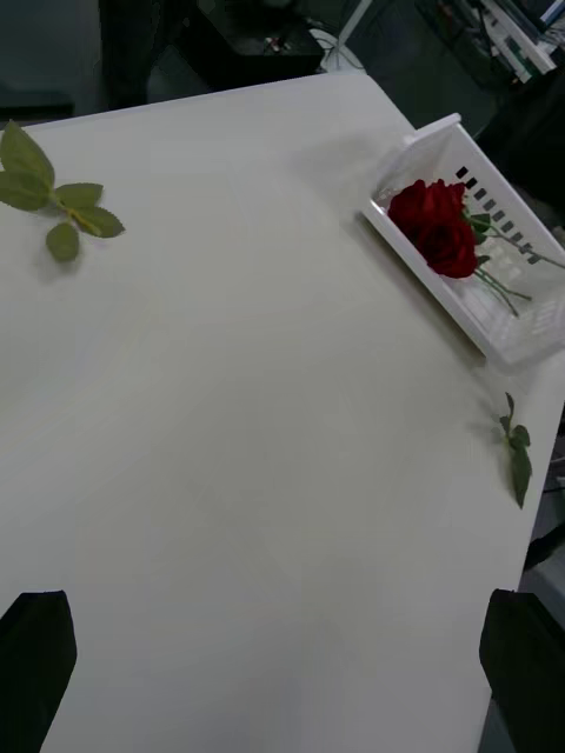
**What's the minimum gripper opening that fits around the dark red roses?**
It measures about 10.6 cm.

